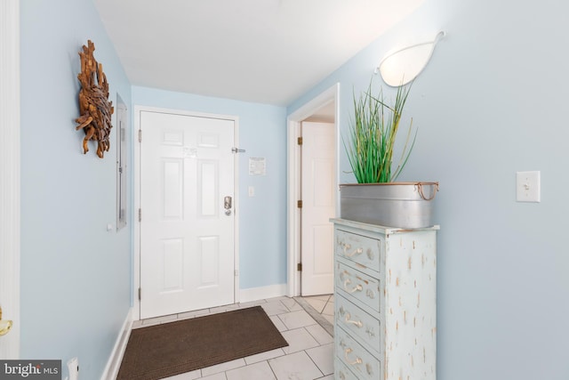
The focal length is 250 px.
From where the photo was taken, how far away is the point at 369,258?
1.20 metres

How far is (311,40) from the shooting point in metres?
1.66

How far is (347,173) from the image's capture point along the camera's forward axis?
1.98 meters

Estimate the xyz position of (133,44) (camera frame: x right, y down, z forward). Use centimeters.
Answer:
(-105, -101, 170)

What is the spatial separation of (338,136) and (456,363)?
5.24 ft

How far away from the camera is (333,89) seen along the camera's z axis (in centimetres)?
207

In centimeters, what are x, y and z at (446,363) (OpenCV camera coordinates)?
(80, 86, 121)

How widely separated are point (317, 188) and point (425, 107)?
1.71 m

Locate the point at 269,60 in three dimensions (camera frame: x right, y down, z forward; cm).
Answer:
(-12, -101, 193)

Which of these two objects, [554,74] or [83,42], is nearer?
[554,74]

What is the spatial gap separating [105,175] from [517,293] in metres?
2.15

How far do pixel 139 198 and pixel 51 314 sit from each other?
1.65 meters

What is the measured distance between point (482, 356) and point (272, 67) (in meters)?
2.20

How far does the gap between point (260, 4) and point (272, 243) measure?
89.4 inches

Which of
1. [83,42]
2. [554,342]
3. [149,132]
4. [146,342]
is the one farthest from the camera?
[149,132]

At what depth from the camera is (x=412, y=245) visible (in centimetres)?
116

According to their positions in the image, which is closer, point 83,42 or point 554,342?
point 554,342

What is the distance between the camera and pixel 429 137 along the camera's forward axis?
1303 mm

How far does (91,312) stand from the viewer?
4.11 ft

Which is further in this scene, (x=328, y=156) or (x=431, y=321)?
(x=328, y=156)

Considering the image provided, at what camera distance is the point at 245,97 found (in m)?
2.66

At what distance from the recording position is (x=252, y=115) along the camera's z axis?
281 cm

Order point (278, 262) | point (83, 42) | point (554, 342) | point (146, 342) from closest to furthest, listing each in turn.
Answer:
point (554, 342), point (83, 42), point (146, 342), point (278, 262)
